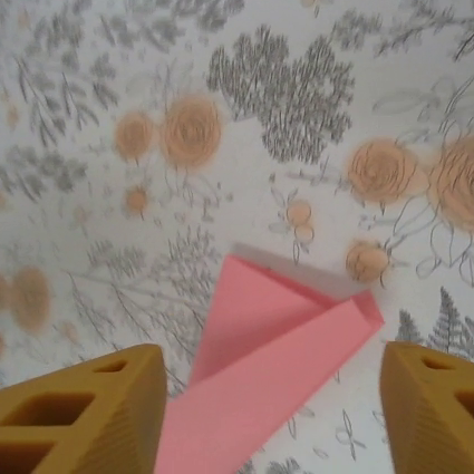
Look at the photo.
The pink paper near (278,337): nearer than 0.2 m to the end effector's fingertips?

yes

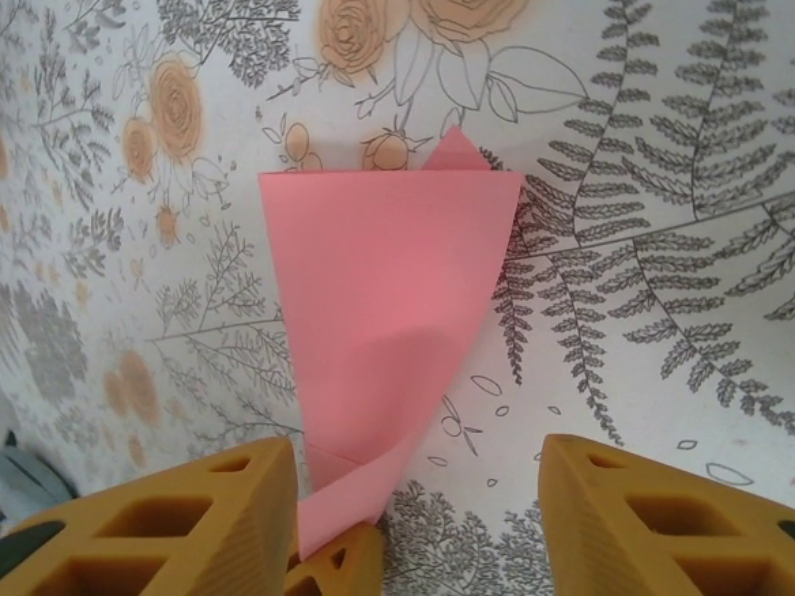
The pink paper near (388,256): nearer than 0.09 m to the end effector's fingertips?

yes

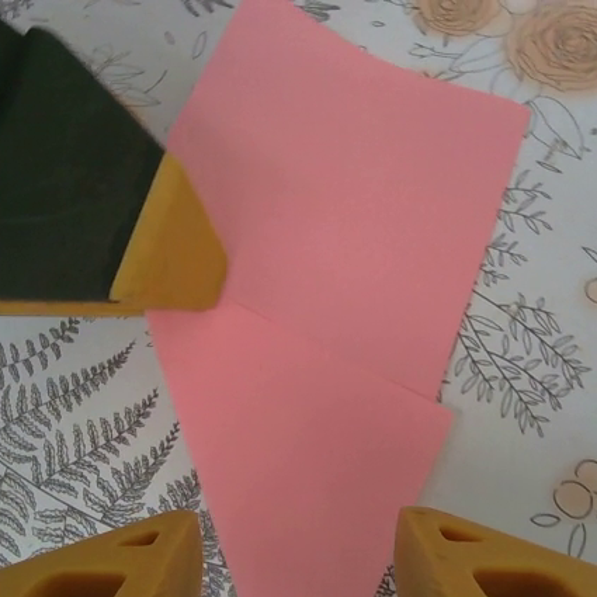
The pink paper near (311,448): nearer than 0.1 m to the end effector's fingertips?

yes

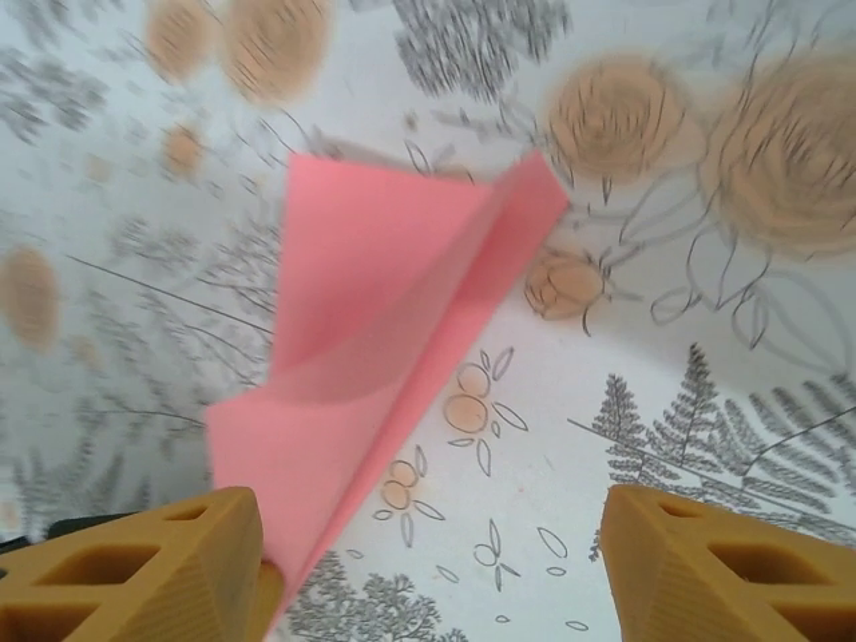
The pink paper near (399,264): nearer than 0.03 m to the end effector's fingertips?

no

